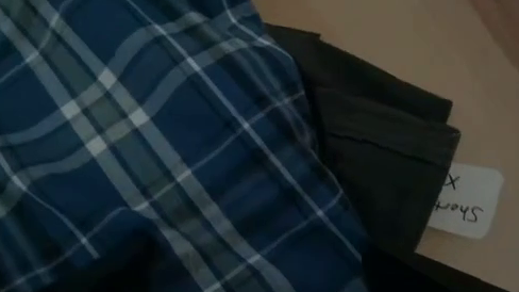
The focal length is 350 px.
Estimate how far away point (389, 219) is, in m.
0.160
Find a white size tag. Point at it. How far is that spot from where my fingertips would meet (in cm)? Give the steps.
Where the fingertips would meet: at (259, 249), depth ≈ 10.9 cm
White size tag: at (464, 199), depth ≈ 18.4 cm
Forward = object depth - fingertip depth = 18.4 - 10.9 = 7.5 cm
Right of the fingertips ≈ 11.7 cm
Down from the fingertips ≈ -1.3 cm
Total distance = √(forward² + right² + down²) = √(7.5² + 11.7² + (-1.3)²) = 14.0 cm
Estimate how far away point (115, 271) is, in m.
0.081
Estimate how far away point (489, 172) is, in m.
0.183
